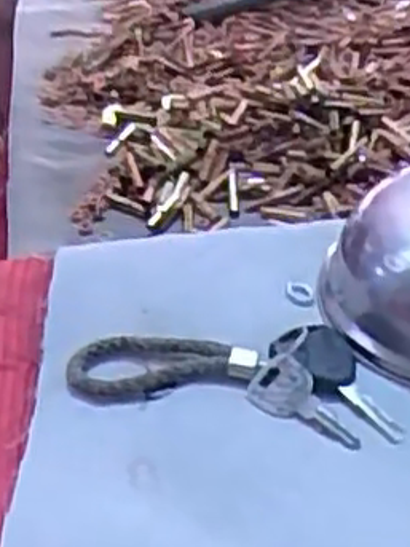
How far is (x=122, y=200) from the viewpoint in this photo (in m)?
0.93

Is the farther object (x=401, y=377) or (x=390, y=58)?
(x=390, y=58)

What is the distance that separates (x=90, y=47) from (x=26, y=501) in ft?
2.87

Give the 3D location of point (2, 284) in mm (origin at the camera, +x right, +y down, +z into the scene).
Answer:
(-95, 5, 490)

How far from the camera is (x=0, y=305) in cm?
47.2

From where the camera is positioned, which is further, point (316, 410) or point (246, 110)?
point (246, 110)

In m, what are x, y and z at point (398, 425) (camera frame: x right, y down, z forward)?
(0.079, 0.062, 0.404)

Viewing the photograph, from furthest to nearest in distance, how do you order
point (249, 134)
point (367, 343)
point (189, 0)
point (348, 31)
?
point (189, 0) > point (348, 31) > point (249, 134) > point (367, 343)

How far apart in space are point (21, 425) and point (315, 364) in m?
0.12

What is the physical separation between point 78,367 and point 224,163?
0.53 m

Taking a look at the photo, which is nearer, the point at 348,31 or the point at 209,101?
the point at 209,101

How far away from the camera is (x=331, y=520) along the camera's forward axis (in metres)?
0.36

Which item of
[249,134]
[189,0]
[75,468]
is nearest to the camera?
[75,468]

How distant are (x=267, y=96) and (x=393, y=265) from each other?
530mm

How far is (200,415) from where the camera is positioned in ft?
1.34

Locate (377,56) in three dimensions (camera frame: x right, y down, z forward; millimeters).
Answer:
(179, -225, 1035)

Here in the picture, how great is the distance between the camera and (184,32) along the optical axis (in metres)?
1.10

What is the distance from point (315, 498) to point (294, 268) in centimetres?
13.7

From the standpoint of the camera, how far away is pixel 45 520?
367mm

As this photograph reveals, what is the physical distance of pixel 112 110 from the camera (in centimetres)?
105.2

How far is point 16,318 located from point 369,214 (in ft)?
0.55

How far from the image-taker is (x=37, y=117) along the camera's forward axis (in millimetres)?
1078

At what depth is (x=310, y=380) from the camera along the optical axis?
16.16 inches
